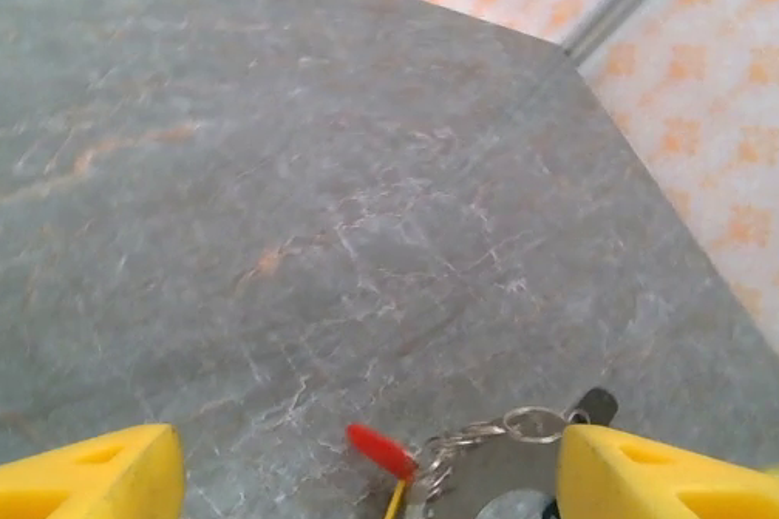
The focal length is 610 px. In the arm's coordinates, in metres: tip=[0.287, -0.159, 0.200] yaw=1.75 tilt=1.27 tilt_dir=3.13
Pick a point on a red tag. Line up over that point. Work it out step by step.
Red tag: pixel (380, 447)
Where the gripper would land: below the image
Error right in the image ≈ 0.112 m
Error up in the image ≈ 0.095 m
Image right, in the arm's axes = (cos(yaw), sin(yaw)) = (cos(1.75), sin(1.75)) = (-0.178, 0.984)
Image up, in the arm's axes = (-sin(yaw), cos(yaw)) = (-0.984, -0.178)
Move = error right × image right + error up × image up = 0.112 × (-0.178, 0.984) + 0.095 × (-0.984, -0.178) = (-0.113, 0.093) m
New position = tip + move = (0.287, -0.159) + (-0.113, 0.093) = (0.174, -0.066) m
Length of the move = √((-0.113)² + 0.093²) = 0.146 m
Lined up already (within 0.02 m)? 0.146 ≥ 0.02, so no
